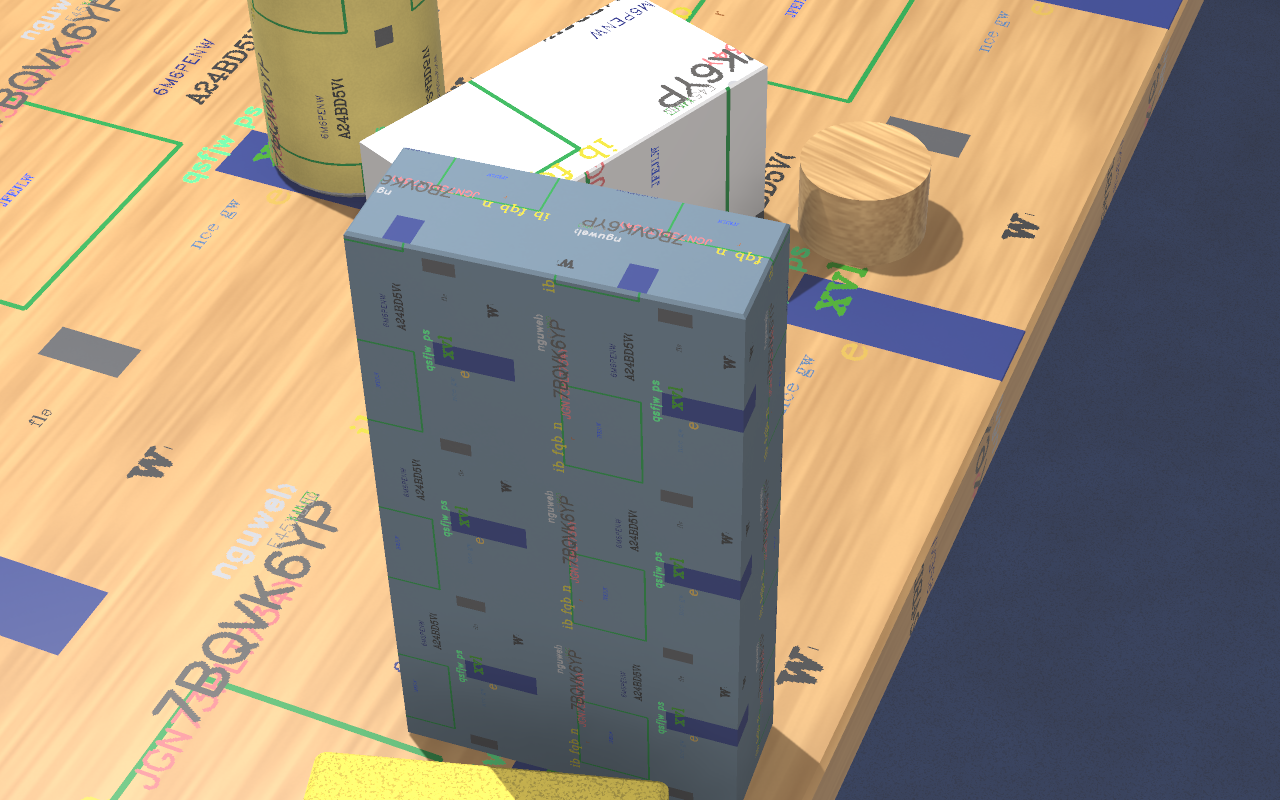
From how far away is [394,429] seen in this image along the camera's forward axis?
586 millimetres

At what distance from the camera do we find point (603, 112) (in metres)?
0.764

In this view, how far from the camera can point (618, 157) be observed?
748 mm

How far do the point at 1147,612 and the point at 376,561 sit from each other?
39.15 inches

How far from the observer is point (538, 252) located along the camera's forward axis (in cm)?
54.0

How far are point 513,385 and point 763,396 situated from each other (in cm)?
6.0

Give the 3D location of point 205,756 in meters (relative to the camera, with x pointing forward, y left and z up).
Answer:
(0.666, 0.123, -0.101)

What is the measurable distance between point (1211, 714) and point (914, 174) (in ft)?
2.747

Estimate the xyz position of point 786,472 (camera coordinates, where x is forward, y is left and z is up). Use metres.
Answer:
(0.746, -0.046, -0.023)

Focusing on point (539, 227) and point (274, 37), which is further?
point (274, 37)

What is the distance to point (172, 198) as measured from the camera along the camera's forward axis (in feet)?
2.803

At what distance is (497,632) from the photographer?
62.6 centimetres

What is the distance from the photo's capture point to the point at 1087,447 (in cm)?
173.2

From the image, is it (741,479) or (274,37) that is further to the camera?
(274,37)

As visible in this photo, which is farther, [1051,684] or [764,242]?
[1051,684]

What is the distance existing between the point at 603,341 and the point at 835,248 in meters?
0.289

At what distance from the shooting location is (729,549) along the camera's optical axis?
0.574 m
